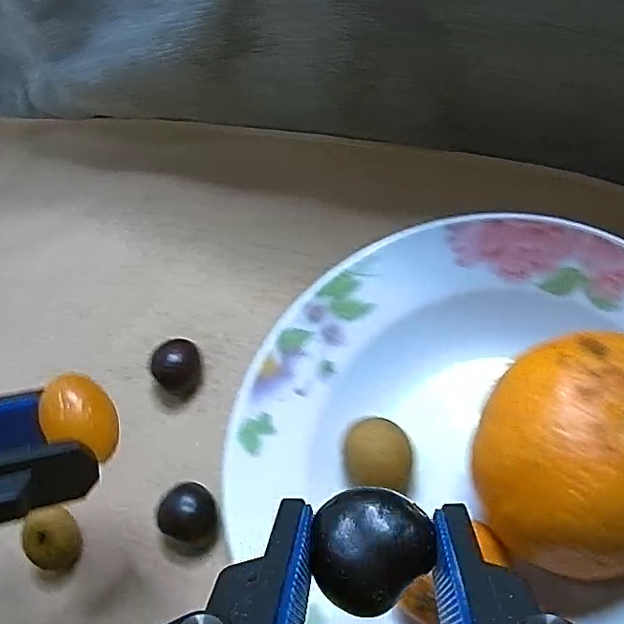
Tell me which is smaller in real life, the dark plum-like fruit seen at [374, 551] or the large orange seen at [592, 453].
dark plum-like fruit
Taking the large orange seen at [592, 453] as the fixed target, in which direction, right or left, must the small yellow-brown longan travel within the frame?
right
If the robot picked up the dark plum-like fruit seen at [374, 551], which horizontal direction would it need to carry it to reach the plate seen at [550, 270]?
right
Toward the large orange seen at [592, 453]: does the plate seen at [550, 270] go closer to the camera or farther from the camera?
closer
